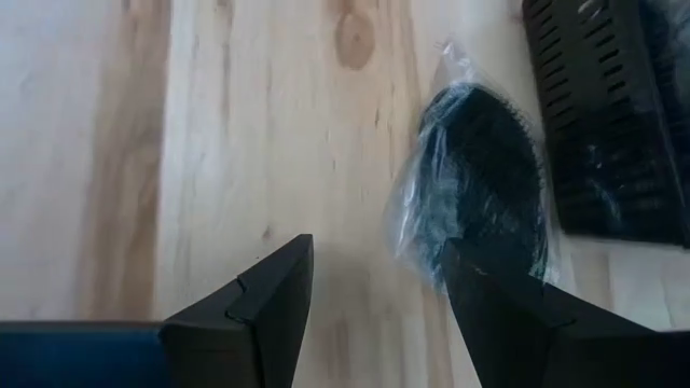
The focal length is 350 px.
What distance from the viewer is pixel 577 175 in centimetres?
14.7

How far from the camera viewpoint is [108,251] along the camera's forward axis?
3.74 inches

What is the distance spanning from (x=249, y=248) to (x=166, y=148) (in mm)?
40

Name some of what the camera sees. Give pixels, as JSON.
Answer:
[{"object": "clear crinkly bag", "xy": [481, 171]}]

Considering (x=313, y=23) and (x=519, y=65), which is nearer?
(x=313, y=23)

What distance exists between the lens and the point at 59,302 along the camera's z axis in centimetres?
8.8

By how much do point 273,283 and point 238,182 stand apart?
5.2 cm

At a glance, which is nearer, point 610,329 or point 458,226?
point 610,329

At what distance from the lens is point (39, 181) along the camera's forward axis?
9.1cm

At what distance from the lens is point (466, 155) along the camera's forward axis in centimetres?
14.2

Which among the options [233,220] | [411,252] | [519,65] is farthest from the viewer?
[519,65]

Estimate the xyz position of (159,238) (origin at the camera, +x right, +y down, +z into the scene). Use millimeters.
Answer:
(-55, 12, 101)

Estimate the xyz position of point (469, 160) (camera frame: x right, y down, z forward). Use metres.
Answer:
(0.050, -0.015, 0.142)

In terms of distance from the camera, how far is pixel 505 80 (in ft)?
0.588

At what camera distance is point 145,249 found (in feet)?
0.324

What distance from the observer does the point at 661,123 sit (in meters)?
0.121

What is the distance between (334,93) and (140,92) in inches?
2.63

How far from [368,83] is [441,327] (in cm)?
10.3
